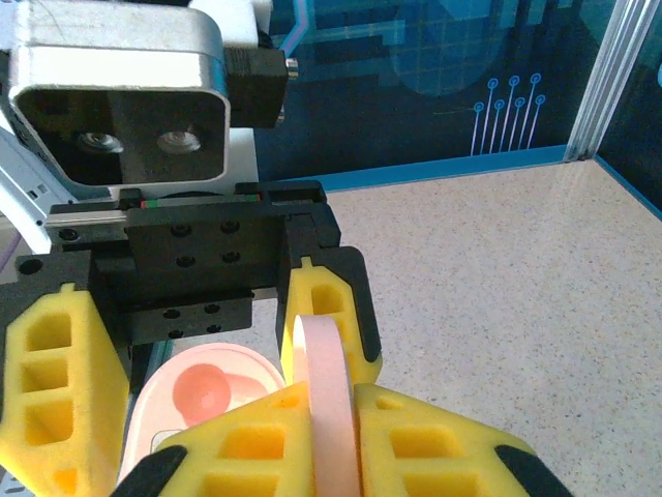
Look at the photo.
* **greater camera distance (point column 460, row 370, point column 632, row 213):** point column 632, row 213
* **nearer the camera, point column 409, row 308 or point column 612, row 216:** point column 409, row 308
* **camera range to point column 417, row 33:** 0.623 metres
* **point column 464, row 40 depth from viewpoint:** 0.636 metres
